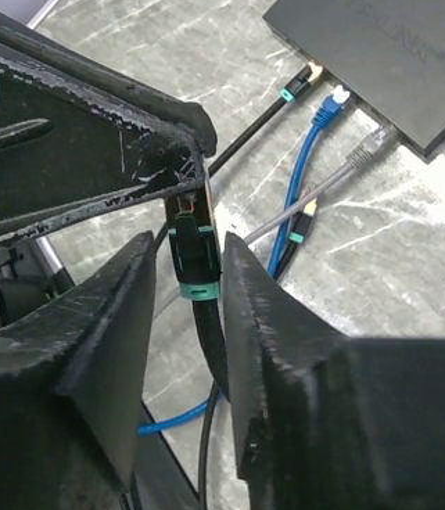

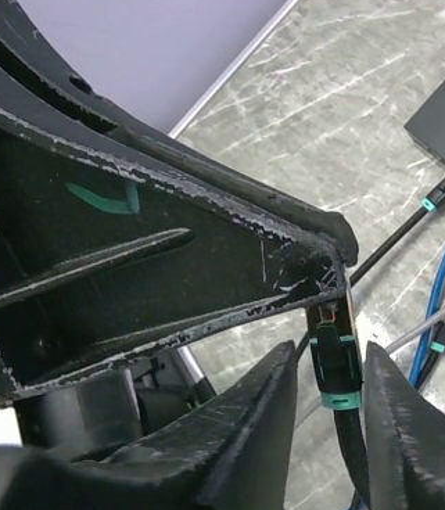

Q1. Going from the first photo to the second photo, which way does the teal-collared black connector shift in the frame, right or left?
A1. right

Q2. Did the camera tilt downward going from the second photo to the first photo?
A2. yes

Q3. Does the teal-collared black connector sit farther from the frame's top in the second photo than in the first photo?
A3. yes

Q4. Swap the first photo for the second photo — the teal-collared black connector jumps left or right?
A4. right

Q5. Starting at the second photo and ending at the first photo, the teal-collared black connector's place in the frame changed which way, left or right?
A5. left

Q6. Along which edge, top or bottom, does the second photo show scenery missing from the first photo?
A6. top

